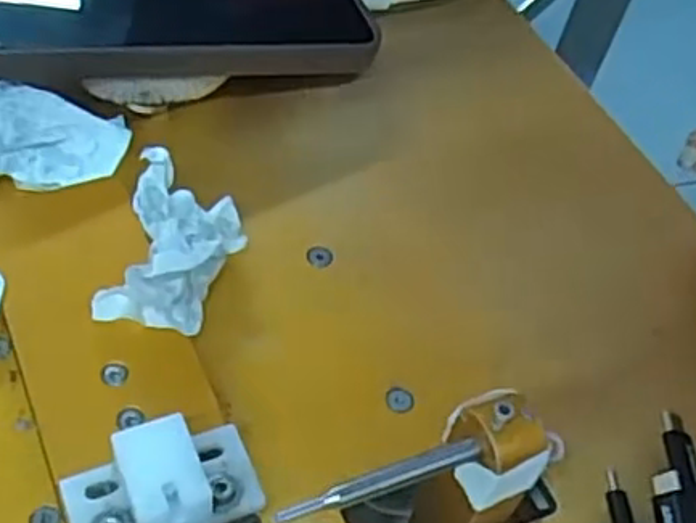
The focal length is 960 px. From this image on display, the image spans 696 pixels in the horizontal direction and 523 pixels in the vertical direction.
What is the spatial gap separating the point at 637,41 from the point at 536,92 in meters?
0.959

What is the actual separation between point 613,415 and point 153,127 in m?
0.189

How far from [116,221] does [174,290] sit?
42 millimetres

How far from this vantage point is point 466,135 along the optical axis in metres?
0.385

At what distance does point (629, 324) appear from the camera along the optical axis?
12.93 inches

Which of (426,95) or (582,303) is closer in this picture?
(582,303)

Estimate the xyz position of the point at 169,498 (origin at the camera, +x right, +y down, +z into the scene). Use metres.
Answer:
(-0.045, 0.060, 0.238)

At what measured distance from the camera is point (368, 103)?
1.252 feet

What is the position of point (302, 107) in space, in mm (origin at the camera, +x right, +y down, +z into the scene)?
(-18, -60, 374)

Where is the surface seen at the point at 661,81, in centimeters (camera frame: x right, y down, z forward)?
(42.0, -24.2, 133.2)

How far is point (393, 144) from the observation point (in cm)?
37.0

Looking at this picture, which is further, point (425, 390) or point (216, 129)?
point (216, 129)

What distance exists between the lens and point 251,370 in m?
0.295

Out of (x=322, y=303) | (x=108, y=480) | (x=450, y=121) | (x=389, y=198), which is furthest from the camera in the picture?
(x=450, y=121)

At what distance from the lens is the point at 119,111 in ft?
1.150

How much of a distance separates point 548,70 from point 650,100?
3.260 ft

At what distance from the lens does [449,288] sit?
33.0cm

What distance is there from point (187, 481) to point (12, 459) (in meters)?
0.062

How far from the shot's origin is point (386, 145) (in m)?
0.370

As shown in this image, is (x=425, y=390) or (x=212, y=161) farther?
(x=212, y=161)

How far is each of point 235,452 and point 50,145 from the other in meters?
0.133

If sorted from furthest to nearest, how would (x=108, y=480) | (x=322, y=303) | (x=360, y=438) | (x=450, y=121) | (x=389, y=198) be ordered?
1. (x=450, y=121)
2. (x=389, y=198)
3. (x=322, y=303)
4. (x=360, y=438)
5. (x=108, y=480)

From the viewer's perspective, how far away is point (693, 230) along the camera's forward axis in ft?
1.182
